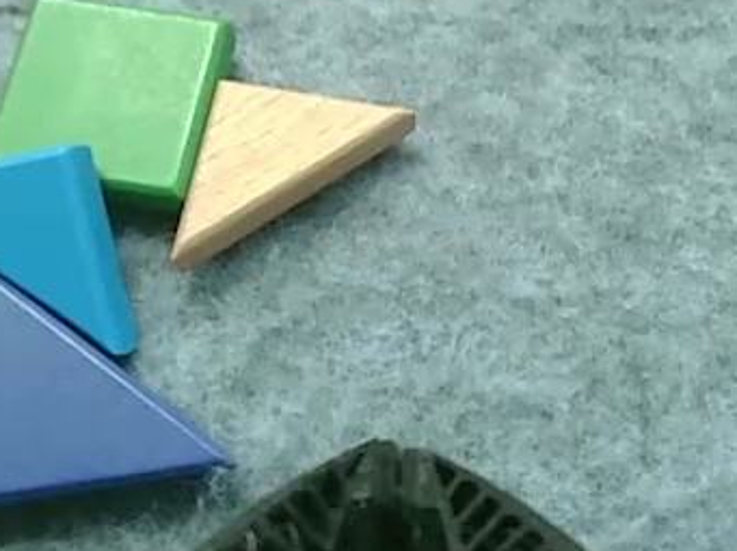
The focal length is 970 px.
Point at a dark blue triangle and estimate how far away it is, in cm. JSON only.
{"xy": [29, 402], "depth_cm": 14.9}
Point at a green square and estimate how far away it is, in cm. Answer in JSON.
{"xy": [115, 89], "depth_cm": 16.6}
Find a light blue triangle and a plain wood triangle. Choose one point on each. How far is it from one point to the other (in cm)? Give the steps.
Light blue triangle: at (37, 232), depth ≈ 15.5 cm
Plain wood triangle: at (277, 154), depth ≈ 16.4 cm
Difference across the image ≈ 3.9 cm
Depth difference = 16.4 − 15.5 = 0.9 cm
Straight-line distance = √(difference across the image² + depth difference²) = √(3.9² + 0.9²) = 4.0 cm
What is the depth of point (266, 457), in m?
0.158
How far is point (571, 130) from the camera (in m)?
0.181
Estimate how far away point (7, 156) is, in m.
0.163
